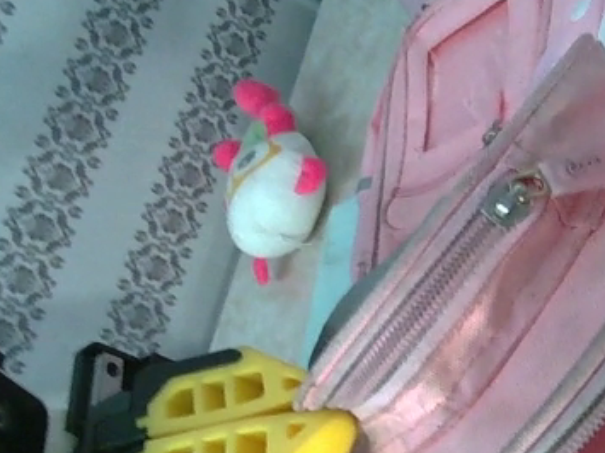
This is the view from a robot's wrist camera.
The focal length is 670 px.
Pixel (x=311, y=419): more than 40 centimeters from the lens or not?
no
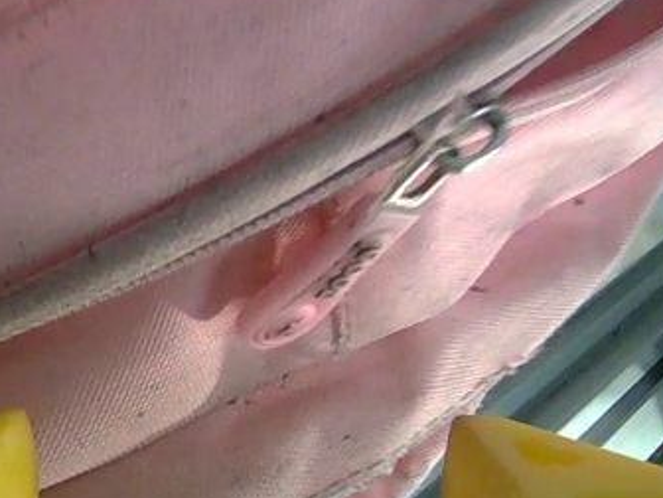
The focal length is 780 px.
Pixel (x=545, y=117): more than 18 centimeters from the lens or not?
no
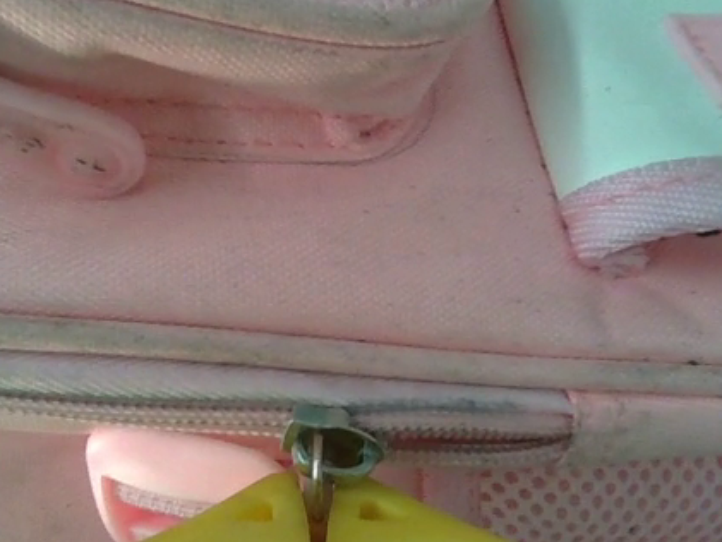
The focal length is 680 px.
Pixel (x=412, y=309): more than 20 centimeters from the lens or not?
no
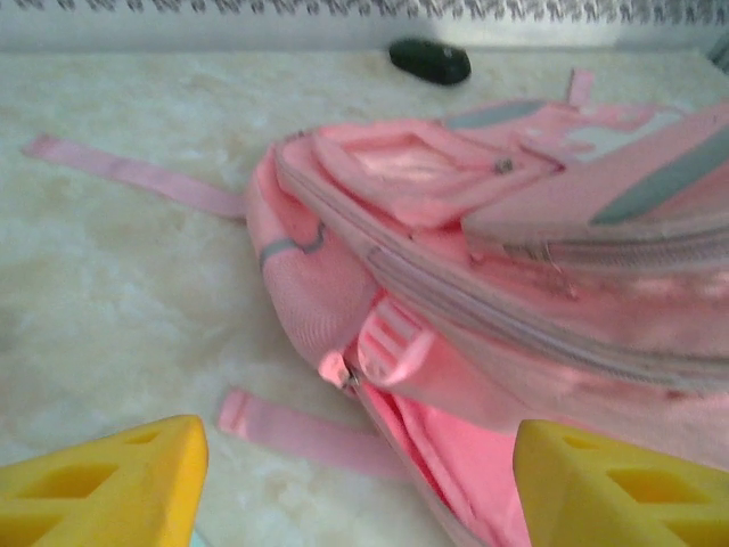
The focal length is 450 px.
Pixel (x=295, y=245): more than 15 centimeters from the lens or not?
yes
